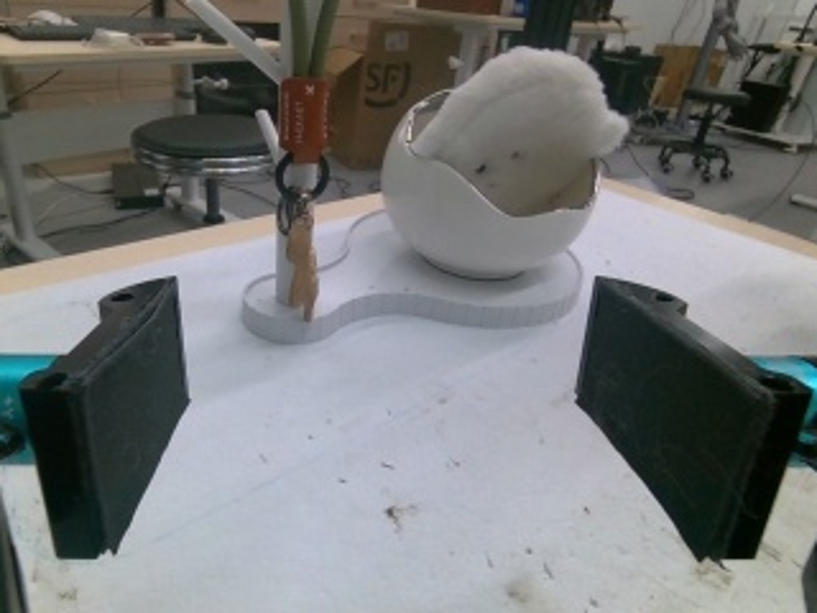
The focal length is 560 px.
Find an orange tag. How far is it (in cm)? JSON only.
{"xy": [302, 108], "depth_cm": 25.5}
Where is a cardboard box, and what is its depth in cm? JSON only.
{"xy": [384, 77], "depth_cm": 251.7}
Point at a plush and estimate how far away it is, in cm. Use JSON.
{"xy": [519, 128], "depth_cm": 31.0}
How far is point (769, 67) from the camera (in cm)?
363.2
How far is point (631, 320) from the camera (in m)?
0.09
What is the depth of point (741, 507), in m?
0.07
